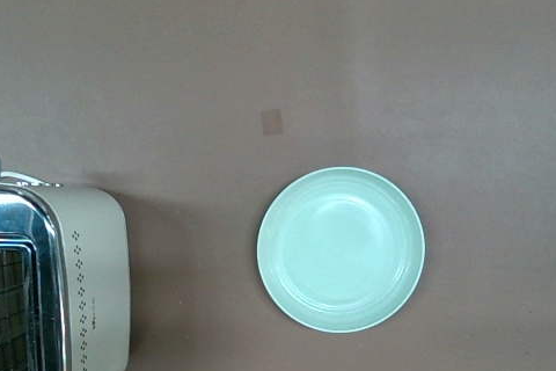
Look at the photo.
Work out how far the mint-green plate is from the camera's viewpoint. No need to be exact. About 55 cm
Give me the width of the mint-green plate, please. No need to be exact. About 20 cm
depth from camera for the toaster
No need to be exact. About 38 cm
